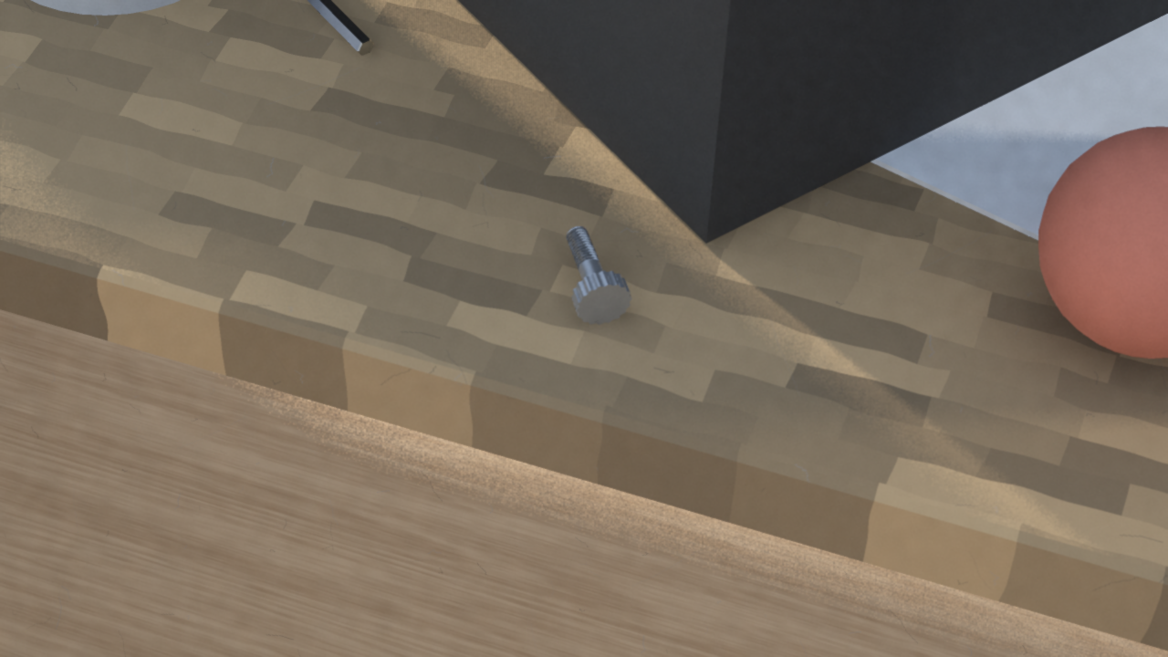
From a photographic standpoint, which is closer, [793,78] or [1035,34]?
[793,78]

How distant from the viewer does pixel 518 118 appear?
605mm

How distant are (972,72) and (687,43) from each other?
10.0 cm

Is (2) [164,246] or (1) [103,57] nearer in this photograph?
(2) [164,246]

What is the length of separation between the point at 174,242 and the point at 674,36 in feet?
0.46

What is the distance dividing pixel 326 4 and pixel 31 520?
2.451ft

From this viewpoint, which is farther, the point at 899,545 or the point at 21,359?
the point at 21,359

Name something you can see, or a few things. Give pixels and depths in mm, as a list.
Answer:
- bolt (596, 284): 544 mm

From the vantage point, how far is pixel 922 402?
1.770ft

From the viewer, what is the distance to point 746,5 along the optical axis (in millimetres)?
517

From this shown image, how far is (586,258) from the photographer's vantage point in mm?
556

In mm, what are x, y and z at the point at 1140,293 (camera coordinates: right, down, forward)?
(130, -8, 513)

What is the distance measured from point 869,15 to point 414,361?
14.3cm

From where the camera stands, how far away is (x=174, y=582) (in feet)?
4.17

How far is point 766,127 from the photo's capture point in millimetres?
554

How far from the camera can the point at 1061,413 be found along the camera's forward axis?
53.8 centimetres

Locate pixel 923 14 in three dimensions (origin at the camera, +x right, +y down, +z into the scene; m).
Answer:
(0.088, -0.081, 0.564)

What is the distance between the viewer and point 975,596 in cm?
128.1
